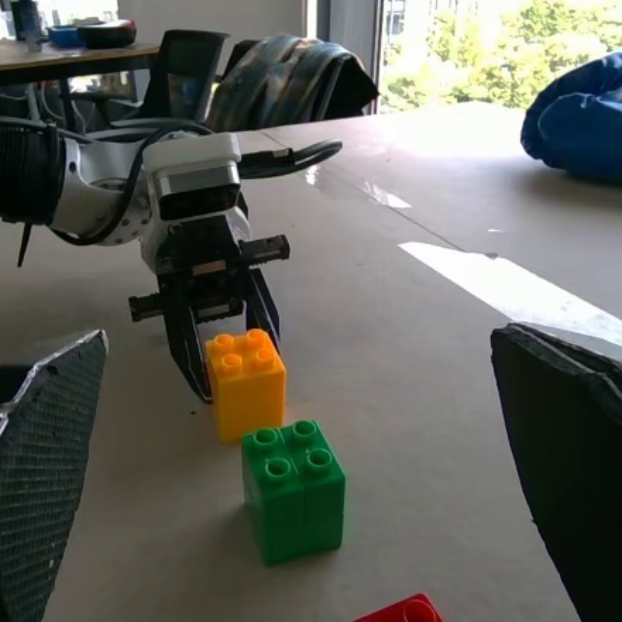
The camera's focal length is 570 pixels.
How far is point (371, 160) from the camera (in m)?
0.669
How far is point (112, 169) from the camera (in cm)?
34.1
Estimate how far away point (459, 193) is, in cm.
56.0
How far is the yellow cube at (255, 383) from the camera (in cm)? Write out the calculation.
True size ~ 3.3 cm
Edge pixels: (212, 389), (285, 380)
Size in the image = sqrt((285 - 212)**2 + (389 - 380)**2) = 74 px
Distance from the camera = focal length * true size / size in the image = 570 * 3.3 / 74 = 25.4 cm
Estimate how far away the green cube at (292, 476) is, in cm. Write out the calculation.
True size ~ 4.7 cm
Edge pixels: (280, 429), (311, 552)
Size in the image = sqrt((311 - 280)**2 + (552 - 429)**2) = 127 px
Distance from the camera = focal length * true size / size in the image = 570 * 4.7 / 127 = 21.1 cm
